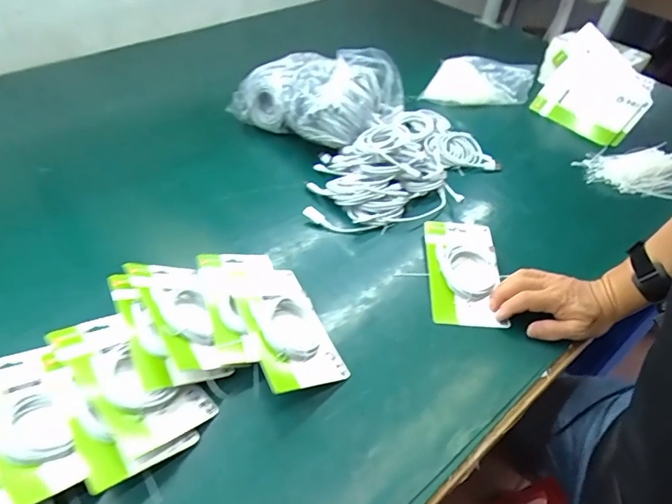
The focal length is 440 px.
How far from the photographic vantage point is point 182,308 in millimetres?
545

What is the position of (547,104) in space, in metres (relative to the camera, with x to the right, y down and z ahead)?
(0.472, -0.328, 0.980)

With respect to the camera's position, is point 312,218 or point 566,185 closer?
point 312,218

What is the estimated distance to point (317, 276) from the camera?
2.078 ft

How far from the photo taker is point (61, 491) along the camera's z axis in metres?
0.391

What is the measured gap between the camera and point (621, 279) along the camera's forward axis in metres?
0.551

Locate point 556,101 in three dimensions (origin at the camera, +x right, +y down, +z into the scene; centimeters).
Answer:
(49.0, -33.4, 97.7)

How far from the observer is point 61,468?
15.82 inches

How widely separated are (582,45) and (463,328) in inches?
32.51

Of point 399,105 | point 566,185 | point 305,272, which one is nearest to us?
point 305,272

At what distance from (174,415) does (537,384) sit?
16.25 inches

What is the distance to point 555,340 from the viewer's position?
55.5 centimetres

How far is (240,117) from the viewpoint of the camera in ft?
2.982

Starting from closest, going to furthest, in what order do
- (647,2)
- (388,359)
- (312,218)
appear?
(388,359), (312,218), (647,2)

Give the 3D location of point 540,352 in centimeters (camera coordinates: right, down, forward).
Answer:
(25.6, 12.6, 55.1)

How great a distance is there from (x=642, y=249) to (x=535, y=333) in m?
0.162

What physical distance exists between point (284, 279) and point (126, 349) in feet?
0.692

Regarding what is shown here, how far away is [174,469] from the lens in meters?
0.435

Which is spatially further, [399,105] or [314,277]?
[399,105]

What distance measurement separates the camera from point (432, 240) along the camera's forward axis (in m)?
0.663

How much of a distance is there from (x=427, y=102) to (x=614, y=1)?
1.870ft

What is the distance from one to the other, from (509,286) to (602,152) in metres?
0.483
